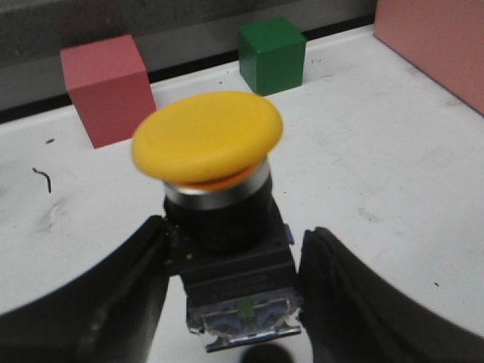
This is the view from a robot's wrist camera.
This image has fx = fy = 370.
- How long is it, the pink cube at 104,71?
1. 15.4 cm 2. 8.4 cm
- 2
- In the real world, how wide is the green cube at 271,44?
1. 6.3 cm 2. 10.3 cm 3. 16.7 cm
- 1
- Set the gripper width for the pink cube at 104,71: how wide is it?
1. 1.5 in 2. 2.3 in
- 2
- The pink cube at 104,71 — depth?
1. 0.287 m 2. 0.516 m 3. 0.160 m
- 1
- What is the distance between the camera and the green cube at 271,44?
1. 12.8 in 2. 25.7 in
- 1
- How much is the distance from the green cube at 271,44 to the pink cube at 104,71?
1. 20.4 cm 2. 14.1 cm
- 2
